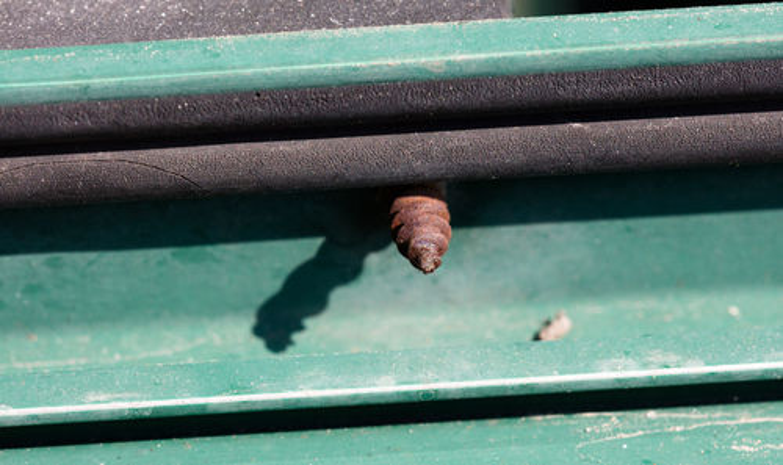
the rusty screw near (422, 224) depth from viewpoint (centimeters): 13.0
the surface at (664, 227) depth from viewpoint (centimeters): 15.5
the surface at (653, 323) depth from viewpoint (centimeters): 16.2
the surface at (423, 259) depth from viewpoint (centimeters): 12.6
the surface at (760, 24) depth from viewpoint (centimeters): 12.3
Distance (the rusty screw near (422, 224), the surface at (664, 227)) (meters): 0.042
